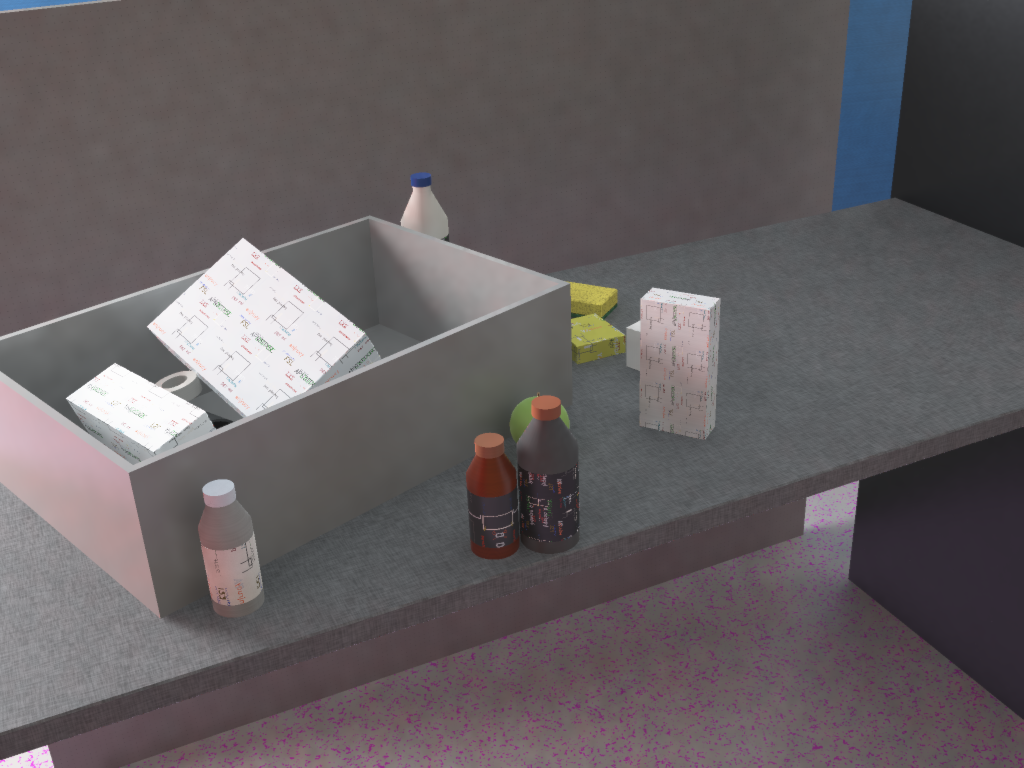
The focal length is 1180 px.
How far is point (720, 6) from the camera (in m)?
2.113
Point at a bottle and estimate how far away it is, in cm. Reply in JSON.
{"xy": [548, 480], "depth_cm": 120.5}
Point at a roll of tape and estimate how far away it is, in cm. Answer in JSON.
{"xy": [182, 385], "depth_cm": 139.8}
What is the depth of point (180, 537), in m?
1.162
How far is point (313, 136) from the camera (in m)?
1.885
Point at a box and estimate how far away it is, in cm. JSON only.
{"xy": [595, 339], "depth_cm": 164.9}
